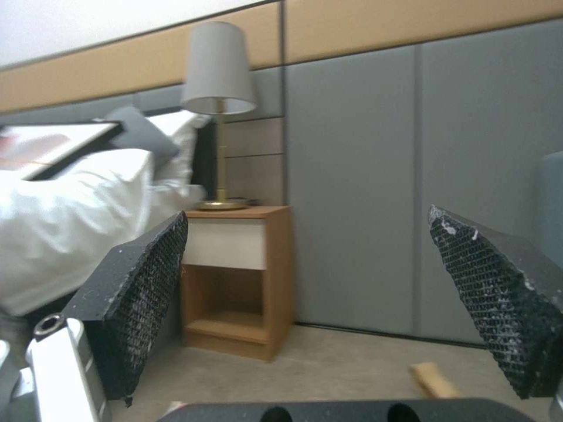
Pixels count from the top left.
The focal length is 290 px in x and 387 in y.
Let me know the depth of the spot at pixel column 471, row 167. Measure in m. 1.005 m
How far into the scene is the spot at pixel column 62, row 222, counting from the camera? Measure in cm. 64.9 cm
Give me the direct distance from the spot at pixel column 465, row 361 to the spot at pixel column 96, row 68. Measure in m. 1.971 m
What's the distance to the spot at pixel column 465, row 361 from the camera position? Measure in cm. 98.9 cm
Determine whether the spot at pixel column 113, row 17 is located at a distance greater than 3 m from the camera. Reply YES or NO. NO
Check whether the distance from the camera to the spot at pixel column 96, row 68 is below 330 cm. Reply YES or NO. YES
